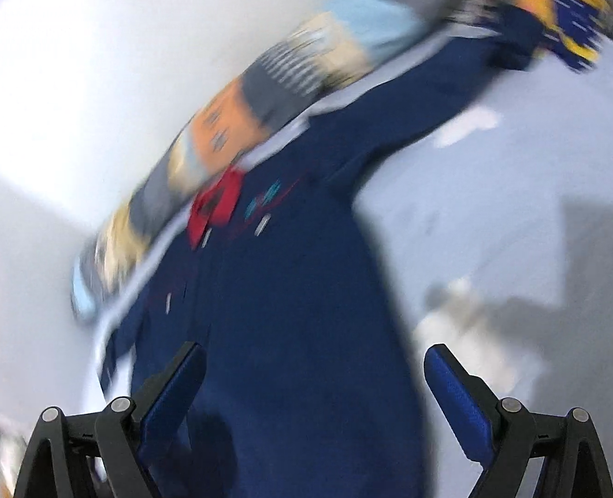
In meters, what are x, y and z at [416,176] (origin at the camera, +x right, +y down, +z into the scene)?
(0.117, -0.079, 0.285)

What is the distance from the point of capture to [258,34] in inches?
33.12

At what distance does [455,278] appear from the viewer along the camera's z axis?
208 mm

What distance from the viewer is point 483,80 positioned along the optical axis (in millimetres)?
277

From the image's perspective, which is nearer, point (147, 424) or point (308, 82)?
point (147, 424)

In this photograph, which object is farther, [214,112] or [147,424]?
[214,112]

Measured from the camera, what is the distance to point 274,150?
0.555 meters

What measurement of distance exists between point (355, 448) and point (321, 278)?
0.162 m

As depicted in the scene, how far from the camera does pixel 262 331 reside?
0.984ft

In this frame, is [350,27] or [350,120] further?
[350,27]

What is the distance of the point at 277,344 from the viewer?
0.279m

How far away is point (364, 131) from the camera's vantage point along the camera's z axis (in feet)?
1.118

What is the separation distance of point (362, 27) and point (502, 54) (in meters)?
0.296

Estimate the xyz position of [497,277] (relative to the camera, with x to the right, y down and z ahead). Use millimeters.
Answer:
(146, 20, 184)

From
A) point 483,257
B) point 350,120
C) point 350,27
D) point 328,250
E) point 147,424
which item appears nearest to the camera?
point 147,424

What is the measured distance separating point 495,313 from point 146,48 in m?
1.242

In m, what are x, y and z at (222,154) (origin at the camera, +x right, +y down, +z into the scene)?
(-0.197, -0.223, 0.629)

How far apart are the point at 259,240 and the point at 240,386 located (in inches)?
7.65

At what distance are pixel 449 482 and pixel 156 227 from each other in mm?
857

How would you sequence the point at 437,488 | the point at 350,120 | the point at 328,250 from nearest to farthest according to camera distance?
1. the point at 437,488
2. the point at 328,250
3. the point at 350,120

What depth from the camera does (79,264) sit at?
86.6cm

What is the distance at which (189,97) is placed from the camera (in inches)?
37.66

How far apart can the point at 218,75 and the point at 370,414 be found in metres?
1.159
